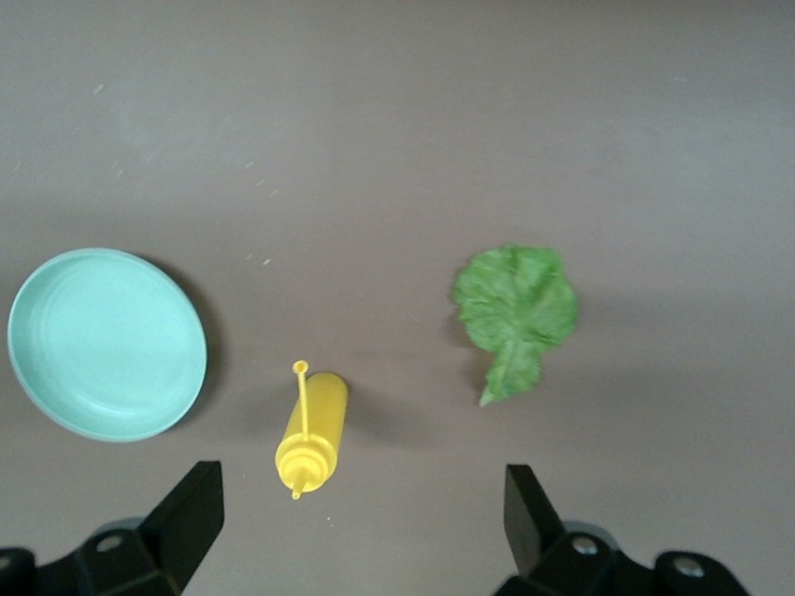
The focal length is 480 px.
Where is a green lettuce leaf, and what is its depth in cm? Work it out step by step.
Pixel: (514, 297)
Edge pixels: (501, 247), (536, 381)
Size in pixels = √((536 − 501)² + (381 − 247)²) = 138 px
Real size ≈ 14.2 cm
Distance = focal length × real size / size in pixels = 480 × 14.2 / 138 = 49.4 cm
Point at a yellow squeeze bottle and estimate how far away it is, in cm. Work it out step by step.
Pixel: (307, 452)
Edge pixels: (287, 427), (341, 438)
Size in pixels = √((341 − 287)² + (438 − 427)²) = 55 px
Real size ≈ 4.4 cm
Distance = focal length × real size / size in pixels = 480 × 4.4 / 55 = 38.4 cm
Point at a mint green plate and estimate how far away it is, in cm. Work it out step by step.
Pixel: (108, 347)
Edge pixels: (34, 272), (180, 417)
Size in pixels = √((180 − 34)² + (417 − 272)²) = 206 px
Real size ≈ 20.0 cm
Distance = focal length × real size / size in pixels = 480 × 20.0 / 206 = 46.6 cm
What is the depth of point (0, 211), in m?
0.48
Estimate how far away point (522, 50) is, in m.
0.44
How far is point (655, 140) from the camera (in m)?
0.45
